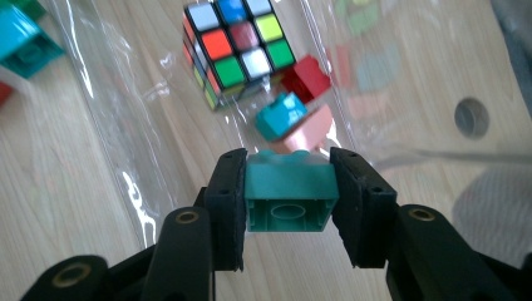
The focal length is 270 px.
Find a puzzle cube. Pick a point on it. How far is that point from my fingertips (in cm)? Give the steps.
Where the fingertips would meet: pixel (287, 166), depth: about 11.2 cm
Puzzle cube: pixel (237, 50), depth: about 16.9 cm
Forward = object depth - fingertip depth = 16.9 - 11.2 = 5.7 cm
Right of the fingertips: about -2.6 cm
Down from the fingertips: about -6.8 cm
Total distance = sqrt(forward^2 + right^2 + down^2) = sqrt(5.7^2 + (-2.6)^2 + (-6.8)^2) = 9.2 cm
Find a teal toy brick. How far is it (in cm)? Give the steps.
Pixel: (280, 116)
Edge pixels: (261, 133), (297, 99)
Size in the image = sqrt((297 - 261)^2 + (133 - 99)^2) = 50 px
True size: about 3.8 cm
Distance = focal length * true size / size in the image = 270 * 3.8 / 50 = 20.5 cm
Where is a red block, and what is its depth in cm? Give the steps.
Pixel: (305, 82)
Edge pixels: (292, 91), (320, 70)
Size in the image = sqrt((320 - 292)^2 + (91 - 70)^2) = 35 px
True size: about 2.7 cm
Distance = focal length * true size / size in the image = 270 * 2.7 / 35 = 20.8 cm
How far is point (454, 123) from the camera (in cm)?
28.9
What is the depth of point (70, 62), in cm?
19.5
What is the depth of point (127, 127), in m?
0.20
